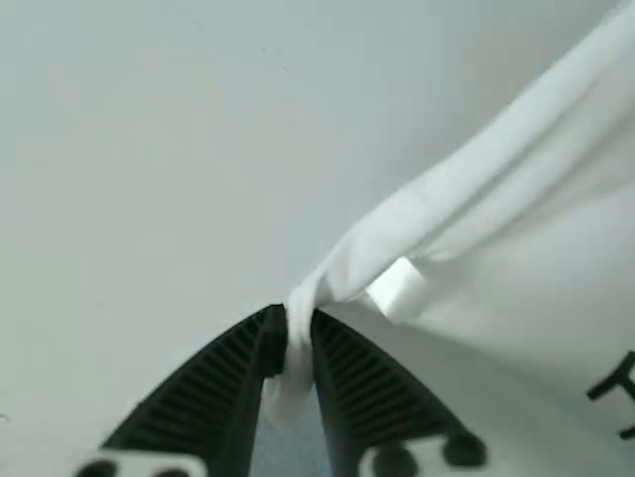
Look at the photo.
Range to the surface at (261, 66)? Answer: 11.8 inches
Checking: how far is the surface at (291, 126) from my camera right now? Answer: 12.5 inches
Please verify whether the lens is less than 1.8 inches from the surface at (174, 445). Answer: no
